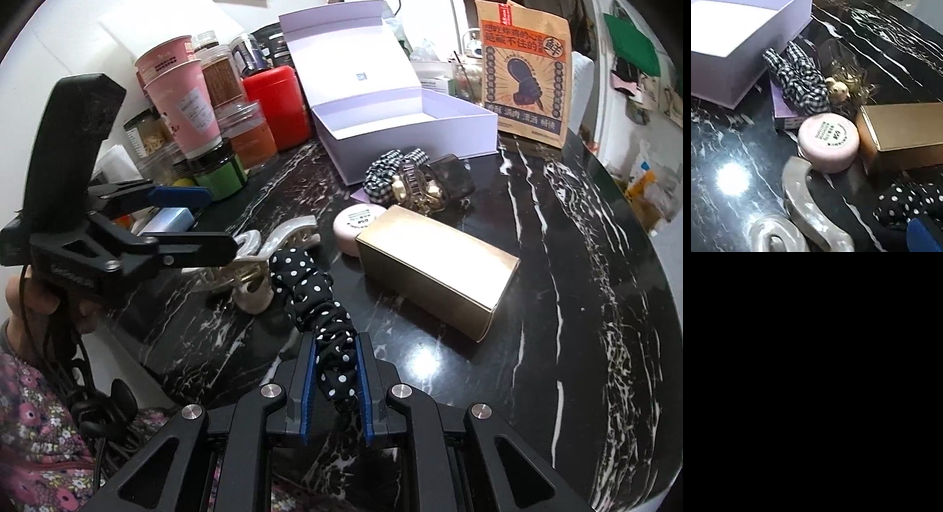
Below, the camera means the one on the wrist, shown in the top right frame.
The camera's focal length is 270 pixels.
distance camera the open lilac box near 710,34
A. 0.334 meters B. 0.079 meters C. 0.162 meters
A
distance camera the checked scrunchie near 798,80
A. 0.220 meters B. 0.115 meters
A
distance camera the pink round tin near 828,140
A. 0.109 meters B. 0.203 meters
B
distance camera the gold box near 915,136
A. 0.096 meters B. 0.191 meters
B
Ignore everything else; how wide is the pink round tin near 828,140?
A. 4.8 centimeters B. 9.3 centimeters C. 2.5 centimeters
A
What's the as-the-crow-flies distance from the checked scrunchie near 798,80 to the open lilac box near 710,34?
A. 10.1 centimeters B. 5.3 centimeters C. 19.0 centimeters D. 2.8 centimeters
C
